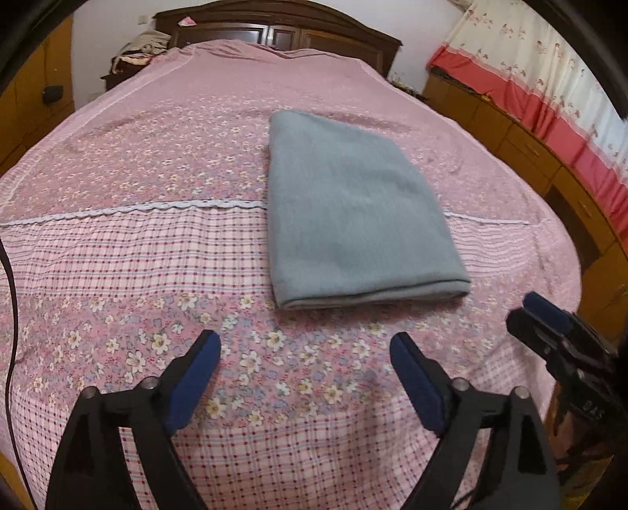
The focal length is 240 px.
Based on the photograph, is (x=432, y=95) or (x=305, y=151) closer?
(x=305, y=151)

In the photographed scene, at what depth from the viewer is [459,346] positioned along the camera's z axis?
17.0 centimetres

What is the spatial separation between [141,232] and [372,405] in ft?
0.71

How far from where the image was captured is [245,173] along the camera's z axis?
0.23 meters

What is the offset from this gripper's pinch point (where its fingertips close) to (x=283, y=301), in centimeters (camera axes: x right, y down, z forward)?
(-1.1, -1.5, 0.6)

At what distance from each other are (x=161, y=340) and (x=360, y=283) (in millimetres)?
129

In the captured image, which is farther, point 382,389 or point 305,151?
point 305,151

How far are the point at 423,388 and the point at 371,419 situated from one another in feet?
0.24

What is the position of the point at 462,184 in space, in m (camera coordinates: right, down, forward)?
(0.272, -0.141, 0.327)

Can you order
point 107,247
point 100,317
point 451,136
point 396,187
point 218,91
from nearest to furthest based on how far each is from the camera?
point 100,317 < point 107,247 < point 396,187 < point 218,91 < point 451,136

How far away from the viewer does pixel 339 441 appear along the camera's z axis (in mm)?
115

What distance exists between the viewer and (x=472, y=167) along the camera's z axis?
40.3 centimetres

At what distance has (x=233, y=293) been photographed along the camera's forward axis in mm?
156

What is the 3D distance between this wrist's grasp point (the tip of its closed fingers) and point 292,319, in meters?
0.03

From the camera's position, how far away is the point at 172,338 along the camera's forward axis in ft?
0.42

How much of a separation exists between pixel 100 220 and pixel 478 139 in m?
2.11

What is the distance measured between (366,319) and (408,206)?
106mm

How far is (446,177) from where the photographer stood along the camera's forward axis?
1.061 ft

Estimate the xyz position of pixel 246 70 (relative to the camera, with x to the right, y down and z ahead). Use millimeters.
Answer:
(-213, -743, 665)

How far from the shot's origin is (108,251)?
0.15 meters

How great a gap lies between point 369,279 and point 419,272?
0.136 ft

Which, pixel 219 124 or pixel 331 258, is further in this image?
pixel 219 124

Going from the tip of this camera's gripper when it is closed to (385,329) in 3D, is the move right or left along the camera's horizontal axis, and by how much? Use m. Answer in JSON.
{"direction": "right", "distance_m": 0.061}

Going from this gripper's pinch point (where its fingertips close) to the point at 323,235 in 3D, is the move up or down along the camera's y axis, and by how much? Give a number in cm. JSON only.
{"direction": "up", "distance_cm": 5.5}

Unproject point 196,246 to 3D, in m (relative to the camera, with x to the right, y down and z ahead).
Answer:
(-0.080, -0.016, 0.168)

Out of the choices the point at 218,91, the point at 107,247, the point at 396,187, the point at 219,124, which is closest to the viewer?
the point at 107,247

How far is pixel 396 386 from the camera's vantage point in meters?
0.14
